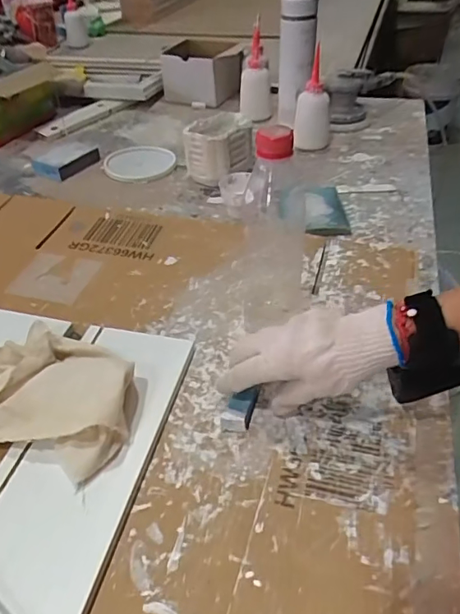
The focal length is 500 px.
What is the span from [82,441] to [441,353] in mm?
297

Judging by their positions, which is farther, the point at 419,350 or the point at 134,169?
the point at 134,169

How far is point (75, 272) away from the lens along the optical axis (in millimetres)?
639

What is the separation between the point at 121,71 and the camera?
1.23 metres

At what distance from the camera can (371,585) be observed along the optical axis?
35.7 centimetres

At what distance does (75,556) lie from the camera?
370 mm

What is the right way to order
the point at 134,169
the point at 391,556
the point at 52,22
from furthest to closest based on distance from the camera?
the point at 52,22 > the point at 134,169 > the point at 391,556

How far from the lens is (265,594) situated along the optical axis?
35.5cm

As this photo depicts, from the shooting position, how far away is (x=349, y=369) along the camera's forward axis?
0.40m

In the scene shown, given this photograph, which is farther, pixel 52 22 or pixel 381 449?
pixel 52 22

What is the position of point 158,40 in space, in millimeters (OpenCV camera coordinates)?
(-228, -852, 1596)

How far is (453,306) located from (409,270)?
25.2cm

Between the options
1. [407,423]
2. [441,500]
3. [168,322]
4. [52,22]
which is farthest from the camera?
[52,22]

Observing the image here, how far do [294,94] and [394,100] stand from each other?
0.27 metres

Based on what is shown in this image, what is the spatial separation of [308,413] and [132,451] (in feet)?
0.54

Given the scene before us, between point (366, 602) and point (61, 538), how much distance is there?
8.85 inches

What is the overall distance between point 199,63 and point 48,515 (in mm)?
885

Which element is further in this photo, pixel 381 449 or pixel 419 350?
pixel 381 449

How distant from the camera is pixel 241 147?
0.80 m

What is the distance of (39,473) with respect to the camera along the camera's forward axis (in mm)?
417

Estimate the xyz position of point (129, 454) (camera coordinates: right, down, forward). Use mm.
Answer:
(-87, 126, 432)

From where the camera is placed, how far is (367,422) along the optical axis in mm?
460

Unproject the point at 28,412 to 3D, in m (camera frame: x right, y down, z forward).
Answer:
(-0.175, 0.091, 0.435)
